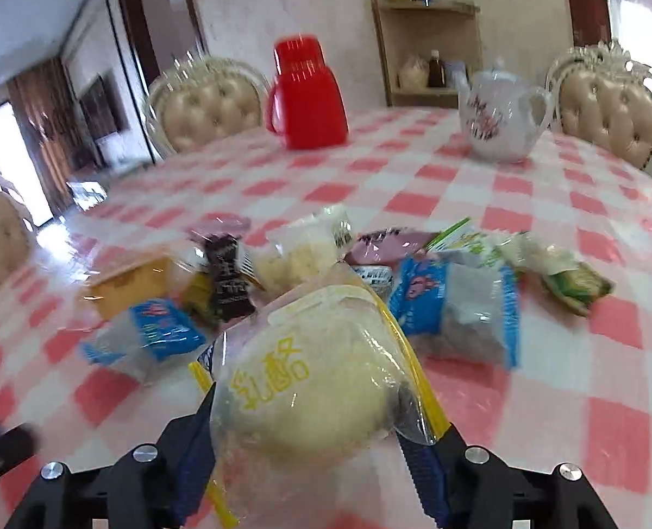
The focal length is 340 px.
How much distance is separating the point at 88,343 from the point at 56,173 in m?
5.279

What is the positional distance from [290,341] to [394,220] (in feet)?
0.874

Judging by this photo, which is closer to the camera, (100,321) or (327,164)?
(100,321)

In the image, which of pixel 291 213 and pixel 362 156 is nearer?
pixel 291 213

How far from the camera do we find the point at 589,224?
297mm

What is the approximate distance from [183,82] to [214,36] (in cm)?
56.7

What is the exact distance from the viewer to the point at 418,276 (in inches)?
7.98

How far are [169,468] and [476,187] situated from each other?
429mm

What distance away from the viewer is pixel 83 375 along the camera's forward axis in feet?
0.700

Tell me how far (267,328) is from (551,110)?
1.637 ft

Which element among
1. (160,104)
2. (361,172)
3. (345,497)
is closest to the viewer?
(345,497)

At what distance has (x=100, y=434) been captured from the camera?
166 mm

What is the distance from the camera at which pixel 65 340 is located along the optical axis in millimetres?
255

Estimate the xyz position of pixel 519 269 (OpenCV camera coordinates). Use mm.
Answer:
(152, 0, 231)

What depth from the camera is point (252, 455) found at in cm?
8.9

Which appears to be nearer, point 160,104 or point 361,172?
point 361,172

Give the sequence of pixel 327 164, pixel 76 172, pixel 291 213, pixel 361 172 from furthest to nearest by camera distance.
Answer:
pixel 76 172, pixel 327 164, pixel 361 172, pixel 291 213

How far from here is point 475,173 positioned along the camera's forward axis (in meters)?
0.436

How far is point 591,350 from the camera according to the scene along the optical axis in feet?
0.555

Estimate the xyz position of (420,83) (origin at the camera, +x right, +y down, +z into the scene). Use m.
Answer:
(0.368, -0.713, 1.134)

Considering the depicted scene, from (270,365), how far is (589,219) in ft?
1.318

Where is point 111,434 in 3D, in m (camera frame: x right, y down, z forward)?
(-0.142, 0.109, 0.166)

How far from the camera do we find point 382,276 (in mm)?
243
